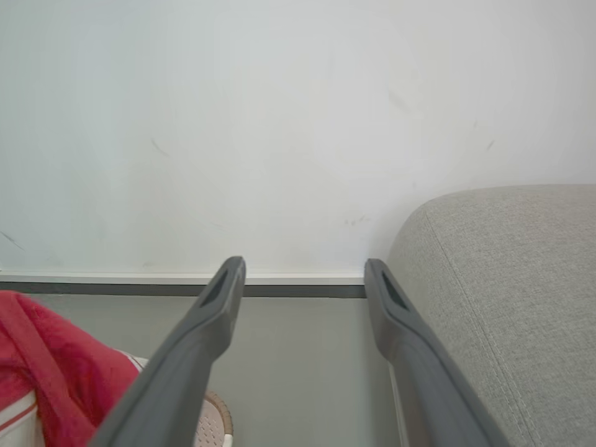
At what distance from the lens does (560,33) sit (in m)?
0.418

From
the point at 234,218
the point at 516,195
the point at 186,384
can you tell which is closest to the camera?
the point at 186,384

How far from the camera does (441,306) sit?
0.281 m

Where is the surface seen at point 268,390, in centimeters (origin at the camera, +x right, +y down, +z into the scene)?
(-5.6, 31.0, 53.6)

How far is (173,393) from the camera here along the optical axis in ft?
0.202

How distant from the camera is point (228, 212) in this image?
2.087 feet

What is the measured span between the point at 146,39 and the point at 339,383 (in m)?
0.668

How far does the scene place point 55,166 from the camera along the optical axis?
62.5cm

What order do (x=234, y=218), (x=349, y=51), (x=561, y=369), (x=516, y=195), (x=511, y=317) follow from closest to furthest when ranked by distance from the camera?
(x=561, y=369), (x=511, y=317), (x=516, y=195), (x=349, y=51), (x=234, y=218)

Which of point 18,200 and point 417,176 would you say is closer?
point 417,176

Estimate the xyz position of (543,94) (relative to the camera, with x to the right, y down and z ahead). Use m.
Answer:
(0.385, -0.204, 0.460)

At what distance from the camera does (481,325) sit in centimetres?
23.3

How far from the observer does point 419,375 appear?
0.062 metres

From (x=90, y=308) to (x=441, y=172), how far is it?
87.7cm

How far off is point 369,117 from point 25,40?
0.591 metres

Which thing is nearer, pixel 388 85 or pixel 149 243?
pixel 388 85

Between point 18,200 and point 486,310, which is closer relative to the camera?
point 486,310

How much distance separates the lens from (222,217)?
64.4cm

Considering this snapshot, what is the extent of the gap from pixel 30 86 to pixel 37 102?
0.027 m

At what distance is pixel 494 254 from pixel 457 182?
305 millimetres

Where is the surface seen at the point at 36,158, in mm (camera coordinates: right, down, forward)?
(-531, -134, 620)

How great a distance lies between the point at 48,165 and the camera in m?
0.627

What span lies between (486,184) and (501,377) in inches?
17.28
